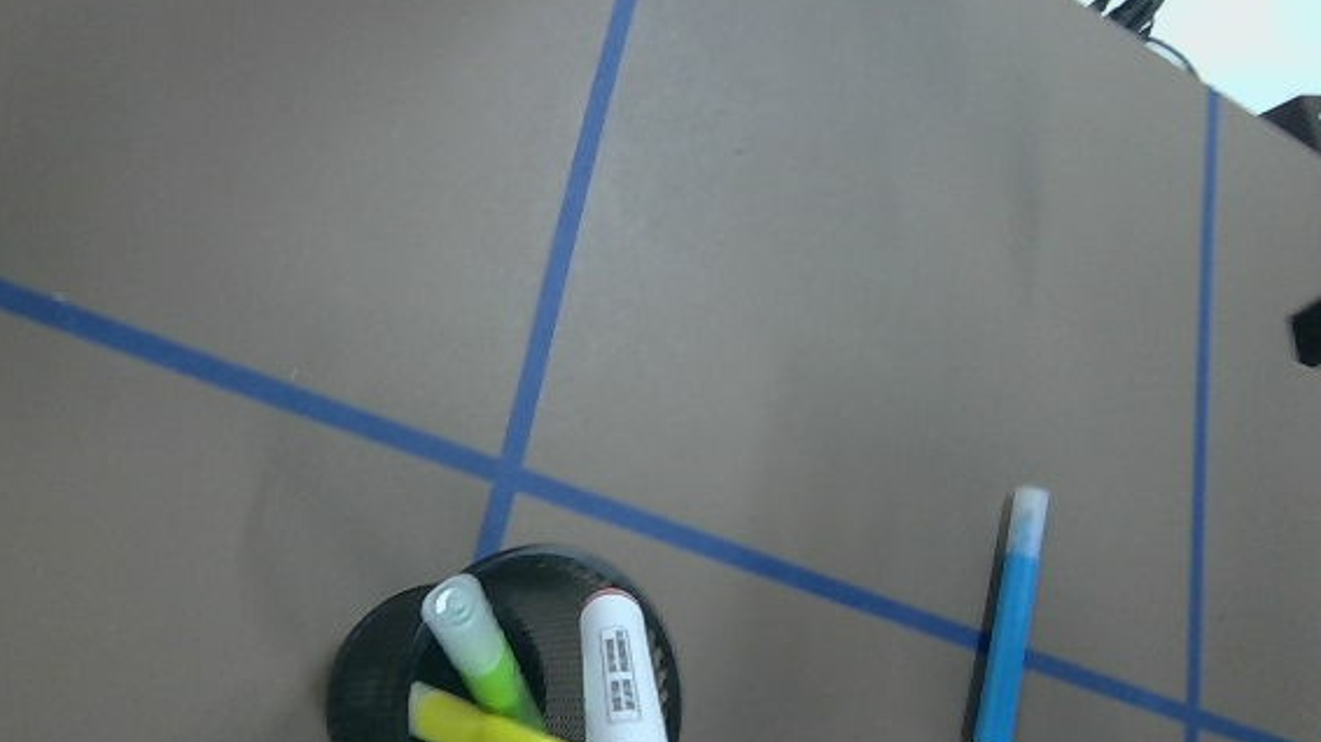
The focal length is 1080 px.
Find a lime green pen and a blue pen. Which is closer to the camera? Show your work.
Lime green pen: pixel (458, 612), depth ≈ 31.1 cm
Blue pen: pixel (1028, 509), depth ≈ 56.8 cm
Compare the depths: 31.1 < 56.8
Answer: lime green pen
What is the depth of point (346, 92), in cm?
46.7
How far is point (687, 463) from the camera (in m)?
0.496
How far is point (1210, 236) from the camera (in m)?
0.711
